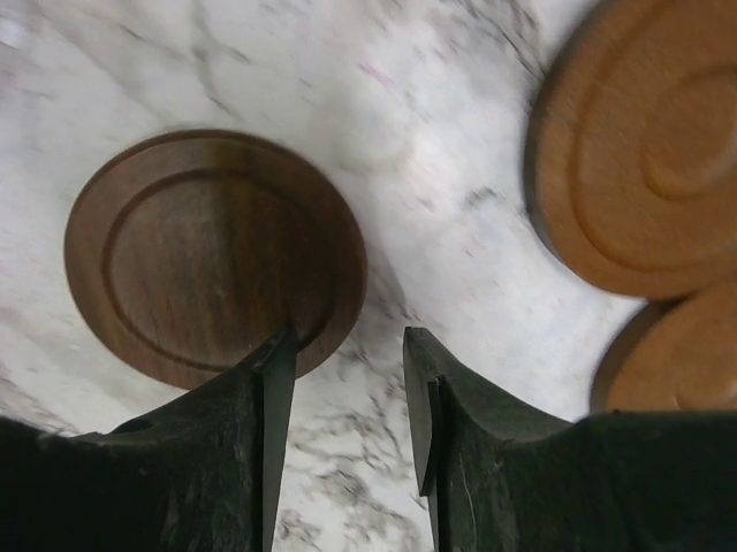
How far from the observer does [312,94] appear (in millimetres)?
124

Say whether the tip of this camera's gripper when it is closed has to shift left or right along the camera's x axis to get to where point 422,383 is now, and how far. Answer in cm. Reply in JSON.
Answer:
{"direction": "right", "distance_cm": 1.8}

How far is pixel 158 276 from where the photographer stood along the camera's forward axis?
13.8 centimetres

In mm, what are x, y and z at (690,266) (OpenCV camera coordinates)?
(112, -4, 157)

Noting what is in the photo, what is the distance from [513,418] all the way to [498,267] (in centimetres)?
9.1

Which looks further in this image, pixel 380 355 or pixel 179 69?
pixel 380 355

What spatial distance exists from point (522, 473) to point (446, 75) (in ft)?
0.363

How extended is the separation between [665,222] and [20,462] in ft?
0.565

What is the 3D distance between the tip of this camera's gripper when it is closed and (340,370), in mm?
27

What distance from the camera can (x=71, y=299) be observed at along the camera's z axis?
14.2cm

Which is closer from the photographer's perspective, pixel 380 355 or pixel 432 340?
pixel 432 340

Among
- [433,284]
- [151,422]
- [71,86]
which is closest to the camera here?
[151,422]

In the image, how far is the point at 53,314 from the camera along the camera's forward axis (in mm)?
144

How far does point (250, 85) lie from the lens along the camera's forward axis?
12.1 centimetres

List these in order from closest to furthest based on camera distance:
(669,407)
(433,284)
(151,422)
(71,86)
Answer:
(151,422) < (71,86) < (433,284) < (669,407)

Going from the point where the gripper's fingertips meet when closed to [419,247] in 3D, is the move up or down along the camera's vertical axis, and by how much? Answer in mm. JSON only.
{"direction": "up", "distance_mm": 28}

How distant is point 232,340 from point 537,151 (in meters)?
0.113

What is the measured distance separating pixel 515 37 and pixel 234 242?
0.099m

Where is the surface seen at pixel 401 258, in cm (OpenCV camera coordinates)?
(1.0, -0.7, 15.1)

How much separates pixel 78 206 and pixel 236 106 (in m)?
0.054

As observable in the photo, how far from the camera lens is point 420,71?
0.125 m

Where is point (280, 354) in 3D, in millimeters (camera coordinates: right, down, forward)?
(-23, 20, 117)

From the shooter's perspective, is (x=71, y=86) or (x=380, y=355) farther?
(x=380, y=355)

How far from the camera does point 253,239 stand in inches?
5.41

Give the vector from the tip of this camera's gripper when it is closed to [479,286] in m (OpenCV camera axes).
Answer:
(0.045, -0.015, 0.012)

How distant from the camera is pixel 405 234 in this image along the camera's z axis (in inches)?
5.81

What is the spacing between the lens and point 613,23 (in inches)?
4.57
